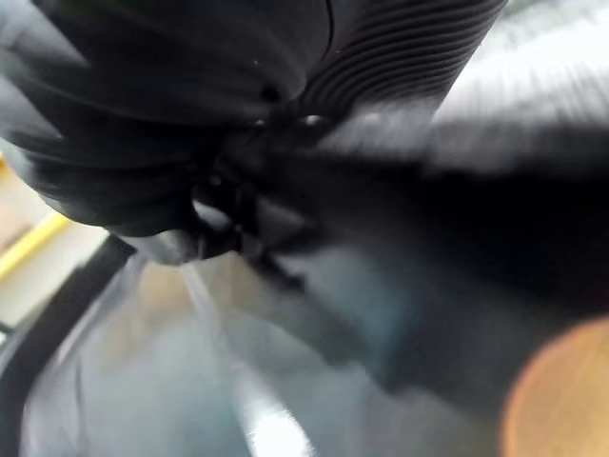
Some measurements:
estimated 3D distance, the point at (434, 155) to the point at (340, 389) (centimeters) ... 7.2
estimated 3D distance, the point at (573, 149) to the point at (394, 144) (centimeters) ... 6.3
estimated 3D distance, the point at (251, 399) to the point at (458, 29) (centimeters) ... 12.1
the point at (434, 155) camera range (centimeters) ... 8.7
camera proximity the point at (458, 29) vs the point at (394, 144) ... point at (458, 29)
